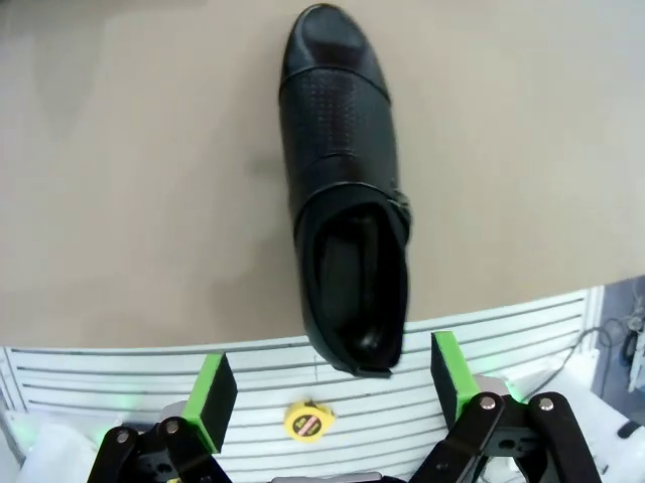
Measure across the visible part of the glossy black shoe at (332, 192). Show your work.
Real size ~ 6.7 cm
Endpoints: (290, 198), (397, 185)
Apparent size = sqrt((397 - 290)**2 + (198 - 185)**2) = 108 px
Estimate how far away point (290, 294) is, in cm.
29.8
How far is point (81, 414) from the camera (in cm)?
42.5
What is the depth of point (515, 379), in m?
0.524
